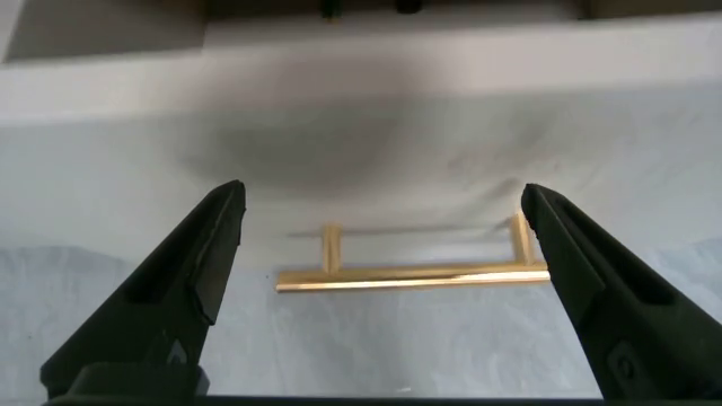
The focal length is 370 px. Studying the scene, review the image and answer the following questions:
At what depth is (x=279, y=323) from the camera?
65.2 cm

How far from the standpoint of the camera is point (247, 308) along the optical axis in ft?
2.187

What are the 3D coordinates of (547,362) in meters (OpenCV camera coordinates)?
(0.301, 0.255, 0.584)

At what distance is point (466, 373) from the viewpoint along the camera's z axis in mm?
591

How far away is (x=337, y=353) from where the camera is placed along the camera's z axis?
0.623 meters

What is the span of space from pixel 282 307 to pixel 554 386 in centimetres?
46.3

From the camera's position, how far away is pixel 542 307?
611 millimetres

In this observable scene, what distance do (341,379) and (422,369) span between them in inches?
5.32

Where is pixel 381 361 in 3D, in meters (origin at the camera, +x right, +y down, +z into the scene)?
(0.038, 0.264, 0.612)

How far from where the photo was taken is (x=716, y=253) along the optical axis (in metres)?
0.611

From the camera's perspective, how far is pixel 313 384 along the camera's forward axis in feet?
2.010

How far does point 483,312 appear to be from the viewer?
2.029 feet

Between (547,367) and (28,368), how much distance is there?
0.912 meters

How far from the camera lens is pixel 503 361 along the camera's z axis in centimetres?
59.1

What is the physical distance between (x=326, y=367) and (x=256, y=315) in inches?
6.12

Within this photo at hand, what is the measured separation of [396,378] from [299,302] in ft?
0.683

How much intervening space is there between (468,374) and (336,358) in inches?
8.55

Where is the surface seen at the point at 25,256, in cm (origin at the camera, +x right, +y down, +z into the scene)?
(-68.2, 10.9, 74.5)
